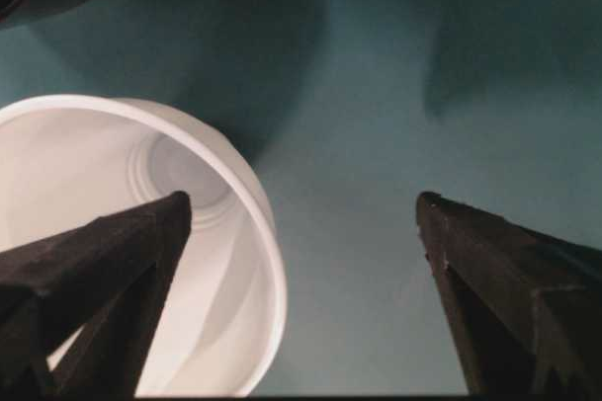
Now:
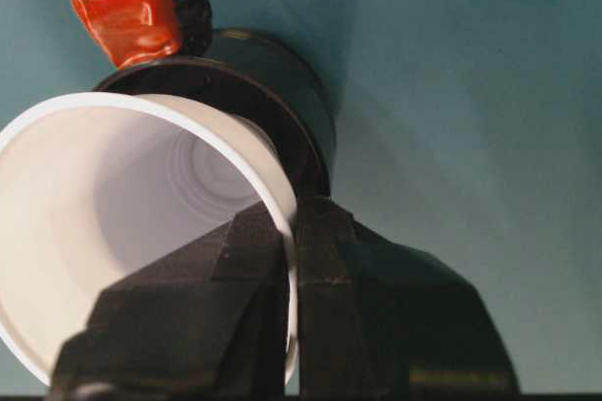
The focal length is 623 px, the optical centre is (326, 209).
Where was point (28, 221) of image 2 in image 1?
out of view
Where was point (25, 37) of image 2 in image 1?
out of view
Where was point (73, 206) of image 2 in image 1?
out of view
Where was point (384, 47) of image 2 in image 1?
out of view
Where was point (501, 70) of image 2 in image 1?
out of view
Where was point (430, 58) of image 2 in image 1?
out of view
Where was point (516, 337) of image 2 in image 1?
[440, 163]
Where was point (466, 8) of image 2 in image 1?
out of view
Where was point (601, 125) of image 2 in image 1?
out of view
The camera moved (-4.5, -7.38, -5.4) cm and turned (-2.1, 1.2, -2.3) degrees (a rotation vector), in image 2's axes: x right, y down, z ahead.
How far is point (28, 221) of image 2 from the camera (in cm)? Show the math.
In image 1: out of view, so can't triangulate
Estimated depth ≈ 13.4 cm
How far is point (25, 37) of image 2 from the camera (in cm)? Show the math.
In image 1: out of view, so can't triangulate
Estimated depth ≈ 21.2 cm
